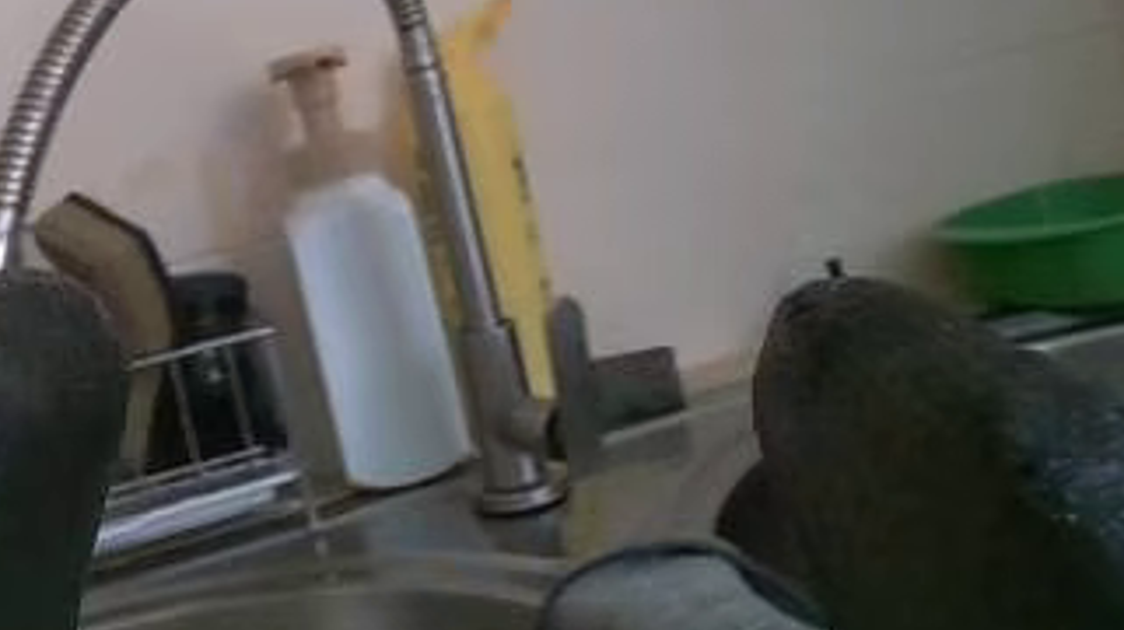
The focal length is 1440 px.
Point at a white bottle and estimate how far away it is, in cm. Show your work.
Position in the image: (355, 232)
Endpoints: (305, 52), (415, 479)
Apparent span = √((415 − 305)² + (479 − 52)²) = 441 px
Real span ≈ 19.0 cm
Depth = focal length × real span ÷ apparent span = 1440 × 19.0 ÷ 441 = 62.0 cm
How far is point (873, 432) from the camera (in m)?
0.085
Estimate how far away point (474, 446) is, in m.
0.616
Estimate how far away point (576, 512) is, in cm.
55.1
